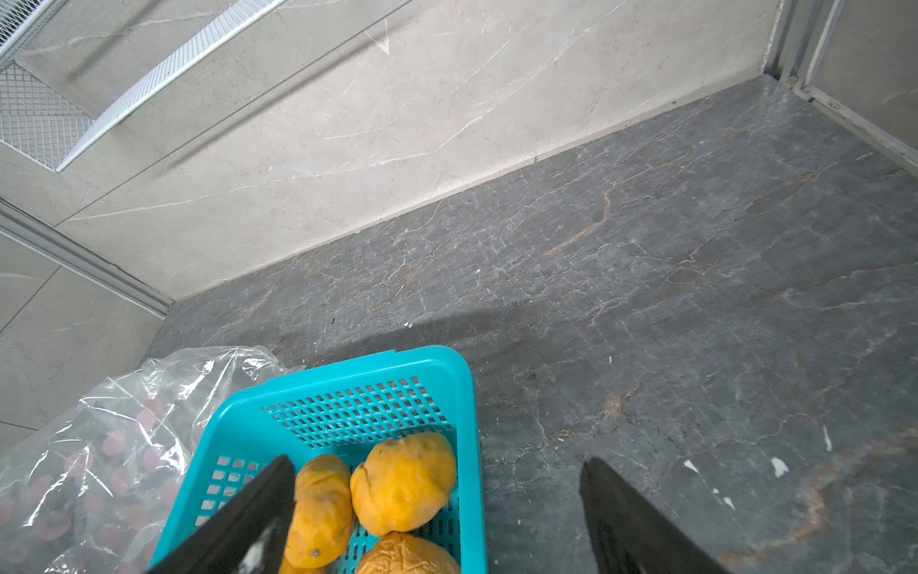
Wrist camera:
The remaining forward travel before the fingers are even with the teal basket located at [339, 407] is 15 centimeters.
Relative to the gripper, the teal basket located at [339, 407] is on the left.
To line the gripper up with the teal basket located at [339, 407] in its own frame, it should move 9 centimeters to the left and 13 centimeters down.
